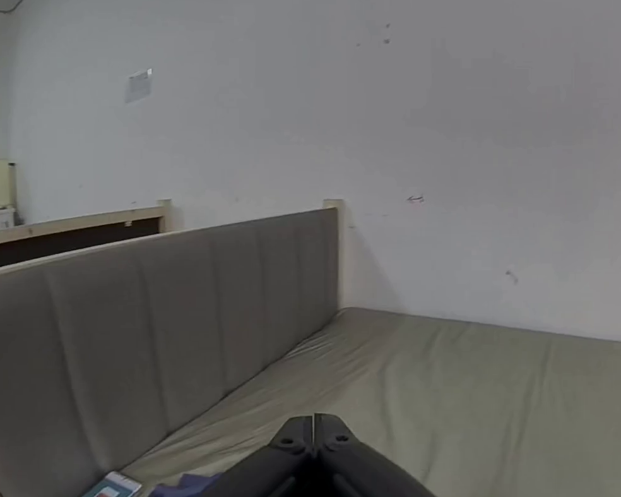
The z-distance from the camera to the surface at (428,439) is twenty-two inches.
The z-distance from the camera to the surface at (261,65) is fifty-two inches.
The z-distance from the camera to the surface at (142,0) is sixty-one inches.
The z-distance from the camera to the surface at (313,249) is forty inches.
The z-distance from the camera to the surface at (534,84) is thirty-five inches.
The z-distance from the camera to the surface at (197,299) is twenty-five inches.
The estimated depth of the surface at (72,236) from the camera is forty-seven inches.
